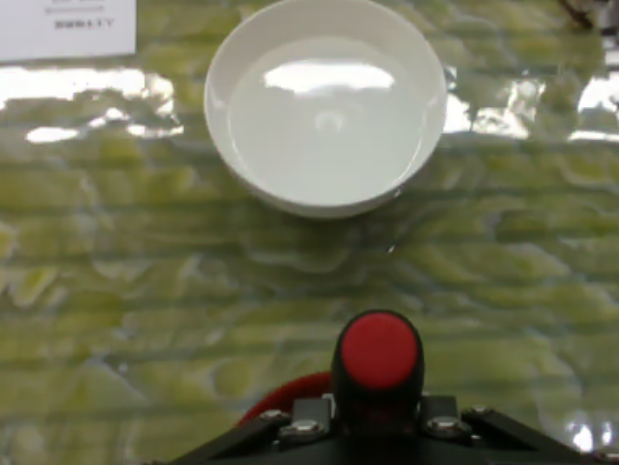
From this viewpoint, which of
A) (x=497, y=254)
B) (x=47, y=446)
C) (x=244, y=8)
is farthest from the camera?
(x=244, y=8)

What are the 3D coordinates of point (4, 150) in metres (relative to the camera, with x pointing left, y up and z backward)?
(0.246, 0.067, -0.628)

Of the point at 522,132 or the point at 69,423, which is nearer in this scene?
the point at 69,423

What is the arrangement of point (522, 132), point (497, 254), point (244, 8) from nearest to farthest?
point (497, 254) → point (522, 132) → point (244, 8)

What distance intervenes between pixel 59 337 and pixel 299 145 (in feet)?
0.760

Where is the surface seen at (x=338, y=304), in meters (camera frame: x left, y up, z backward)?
(-0.023, -0.057, -0.579)

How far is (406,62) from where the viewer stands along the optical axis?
588mm

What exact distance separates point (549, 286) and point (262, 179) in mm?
246

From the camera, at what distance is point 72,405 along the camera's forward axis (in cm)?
55.7

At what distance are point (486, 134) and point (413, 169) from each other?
0.130m

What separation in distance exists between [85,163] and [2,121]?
0.262 feet

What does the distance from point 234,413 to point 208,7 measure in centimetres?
36.0

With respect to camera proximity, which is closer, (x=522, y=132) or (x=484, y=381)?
(x=484, y=381)

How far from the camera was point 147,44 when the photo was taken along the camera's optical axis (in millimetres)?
662

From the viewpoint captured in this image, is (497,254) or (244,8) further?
(244,8)

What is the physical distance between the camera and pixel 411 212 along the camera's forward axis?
605mm

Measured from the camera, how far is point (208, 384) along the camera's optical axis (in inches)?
22.06

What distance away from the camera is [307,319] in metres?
0.576

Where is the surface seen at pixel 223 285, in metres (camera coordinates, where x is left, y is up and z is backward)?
(0.067, -0.041, -0.586)

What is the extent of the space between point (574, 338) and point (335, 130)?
0.838 ft

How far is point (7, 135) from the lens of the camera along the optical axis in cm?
63.3

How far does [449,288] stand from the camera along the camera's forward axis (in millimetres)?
582

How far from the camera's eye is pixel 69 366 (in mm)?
567
